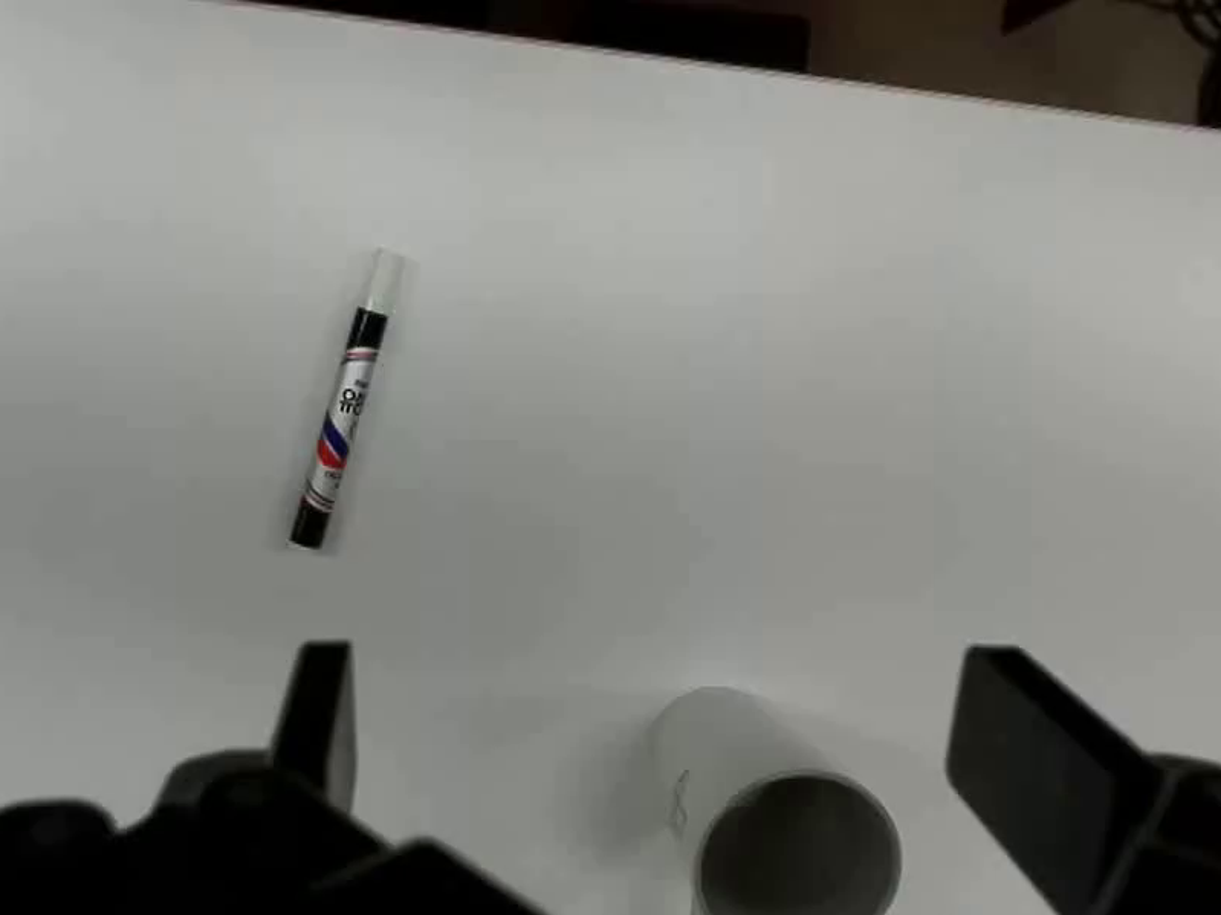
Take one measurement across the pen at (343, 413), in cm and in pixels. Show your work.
Actual span ≈ 14.1 cm
Edge pixels: (306, 545), (389, 253)
Span in the image = √((389 − 306)² + (545 − 253)²) = 304 px
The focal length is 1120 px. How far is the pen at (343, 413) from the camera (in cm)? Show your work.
Distance from the camera = focal length × actual span / span in the image = 1120 × 14.1 / 304 = 51.9 cm
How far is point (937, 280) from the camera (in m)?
0.528
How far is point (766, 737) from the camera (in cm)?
48.8
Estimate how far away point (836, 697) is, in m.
0.567
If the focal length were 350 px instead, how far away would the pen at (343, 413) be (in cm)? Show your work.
Distance from the camera = focal length × actual span / span in the image = 350 × 14.1 / 304 = 16.2 cm
